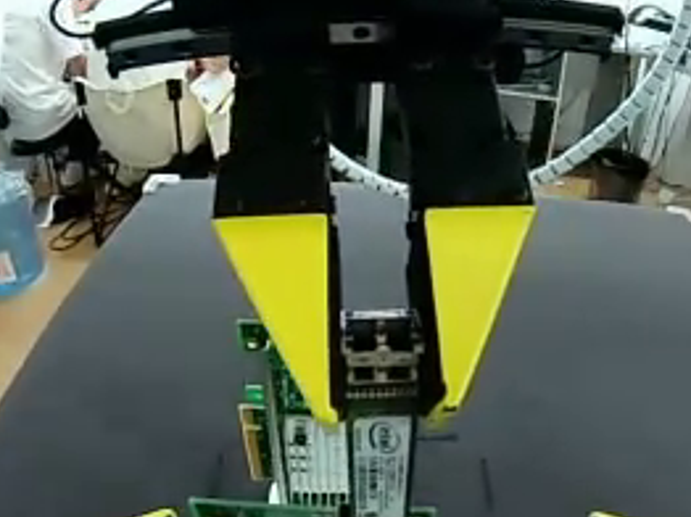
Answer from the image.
The camera sees the module at (x=381, y=360) at a depth of 10 cm.
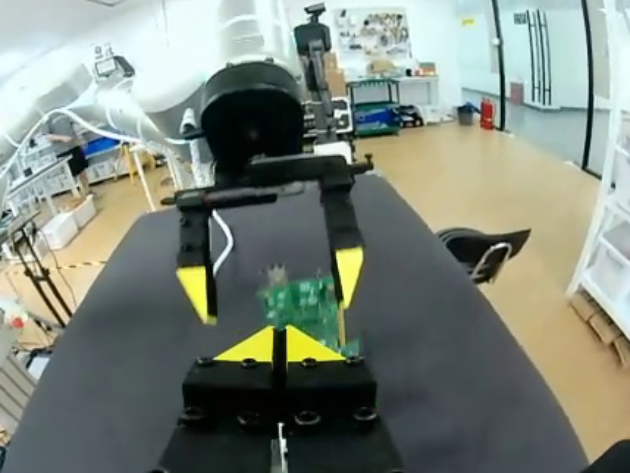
The camera sees the cards at (x=307, y=304) at a depth of 26 cm.
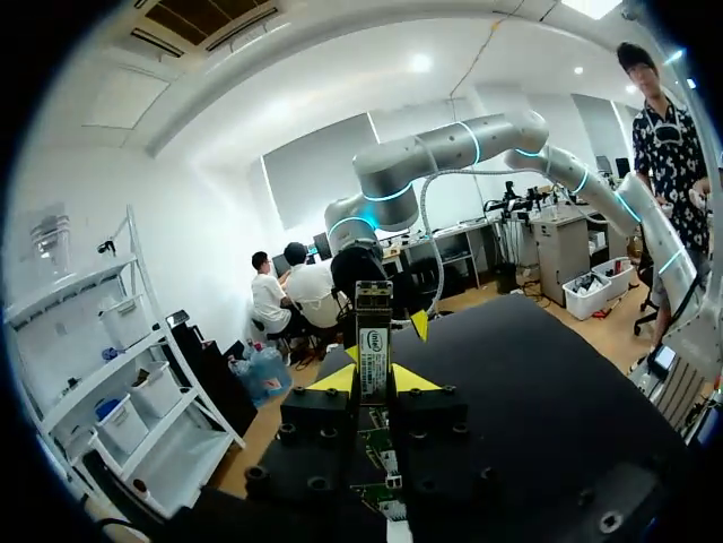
The camera sees the optical module at (x=373, y=341) at a depth of 10 cm.
